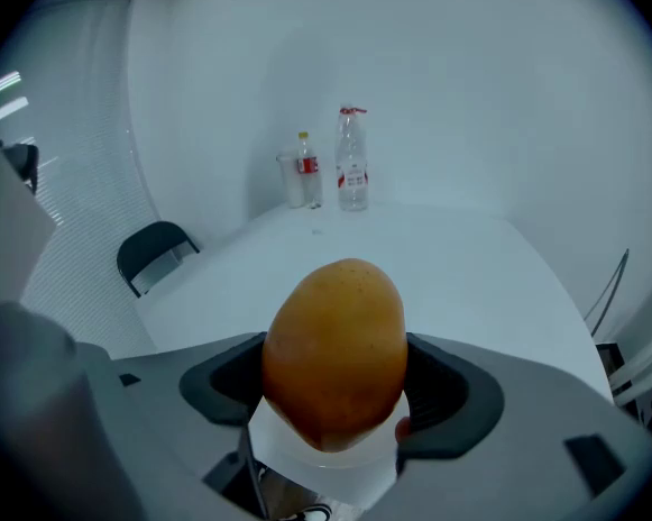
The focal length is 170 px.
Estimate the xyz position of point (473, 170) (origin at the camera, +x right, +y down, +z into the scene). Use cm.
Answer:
(41.2, -25.1, 33.7)

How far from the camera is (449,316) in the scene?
18.2 cm

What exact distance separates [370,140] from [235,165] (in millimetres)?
613

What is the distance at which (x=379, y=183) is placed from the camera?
1.610ft

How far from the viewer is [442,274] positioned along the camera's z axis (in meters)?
0.241

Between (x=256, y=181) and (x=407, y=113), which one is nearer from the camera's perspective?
(x=407, y=113)

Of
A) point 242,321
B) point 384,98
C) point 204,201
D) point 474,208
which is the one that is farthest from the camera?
point 204,201

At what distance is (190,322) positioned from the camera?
230 millimetres

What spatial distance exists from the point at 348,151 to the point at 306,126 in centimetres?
20.1

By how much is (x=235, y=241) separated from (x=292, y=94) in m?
0.512

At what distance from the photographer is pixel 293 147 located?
52.4 centimetres

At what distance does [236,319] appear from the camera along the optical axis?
0.230 m

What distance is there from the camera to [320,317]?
0.066 m

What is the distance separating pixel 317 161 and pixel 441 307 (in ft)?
1.827

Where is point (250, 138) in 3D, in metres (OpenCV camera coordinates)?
(-0.315, -0.488, 0.564)

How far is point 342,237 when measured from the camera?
0.376 metres

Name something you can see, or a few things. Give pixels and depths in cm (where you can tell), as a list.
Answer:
- plate [321, 462]
- fruit [338, 348]: 6.1 cm

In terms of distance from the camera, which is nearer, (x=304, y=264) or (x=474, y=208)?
(x=304, y=264)
